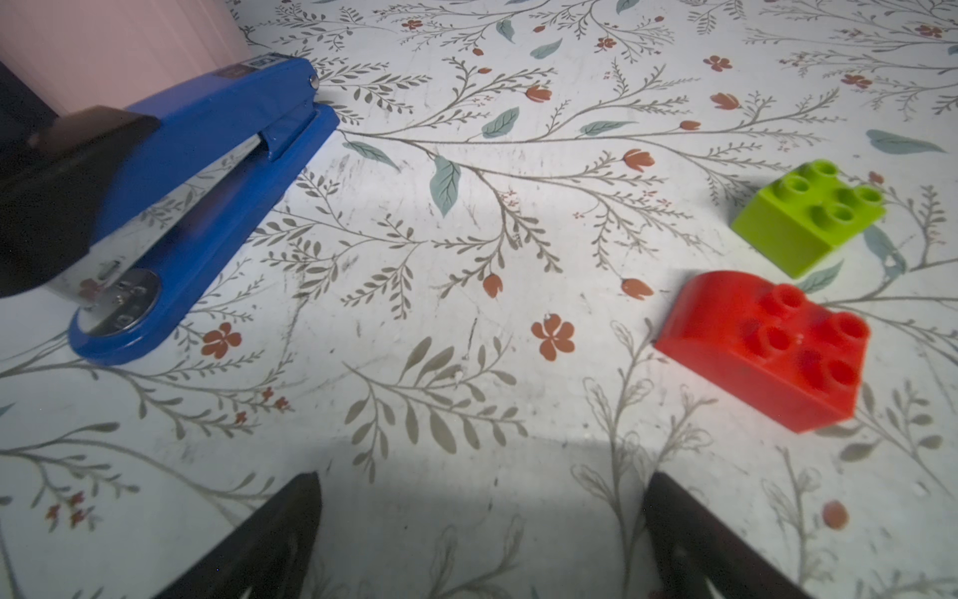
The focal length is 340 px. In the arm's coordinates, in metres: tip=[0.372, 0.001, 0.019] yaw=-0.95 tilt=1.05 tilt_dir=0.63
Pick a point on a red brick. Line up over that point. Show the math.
Red brick: at (767, 352)
Where the gripper would land: (478, 492)
Gap right in the image ≈ 0.085 m
Gap up in the image ≈ 0.031 m
Image right, in the arm's axes = (cos(yaw), sin(yaw)) = (cos(-0.95), sin(-0.95)) = (0.582, -0.813)
Image up, in the arm's axes = (-sin(yaw), cos(yaw)) = (0.813, 0.582)
Move = gap right × image right + gap up × image up = 0.085 × (0.582, -0.813) + 0.031 × (0.813, 0.582) = (0.075, -0.051) m
Target = tip + move = (0.372, 0.001) + (0.075, -0.051) = (0.447, -0.050) m
Distance to move = √(0.075² + (-0.051)²) = 0.091 m
Lined up to begin with (within 0.02 m)? 0.091 ≥ 0.02, so no
